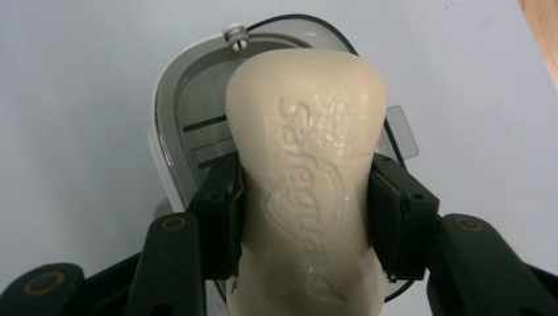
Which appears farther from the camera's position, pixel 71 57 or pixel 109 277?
pixel 71 57

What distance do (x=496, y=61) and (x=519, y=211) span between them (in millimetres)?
100

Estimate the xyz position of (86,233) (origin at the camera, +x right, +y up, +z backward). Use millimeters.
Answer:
(-98, -39, -145)

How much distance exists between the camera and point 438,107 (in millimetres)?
180

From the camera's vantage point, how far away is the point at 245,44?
0.338 ft

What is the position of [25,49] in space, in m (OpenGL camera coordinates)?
(-0.129, 0.055, -0.145)

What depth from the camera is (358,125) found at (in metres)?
0.070

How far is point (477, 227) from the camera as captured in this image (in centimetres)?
6.4

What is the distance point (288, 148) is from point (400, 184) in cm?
3.1

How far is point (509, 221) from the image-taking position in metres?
0.183

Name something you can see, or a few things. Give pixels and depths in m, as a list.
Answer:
- soap dish (191,132): 0.105 m

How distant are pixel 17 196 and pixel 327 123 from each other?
0.162 metres

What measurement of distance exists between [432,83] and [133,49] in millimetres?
178

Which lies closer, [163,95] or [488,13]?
[163,95]

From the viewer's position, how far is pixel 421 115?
0.584 feet

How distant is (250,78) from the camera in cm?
7.0

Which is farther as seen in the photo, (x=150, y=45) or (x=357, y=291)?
(x=150, y=45)

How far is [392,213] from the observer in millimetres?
70
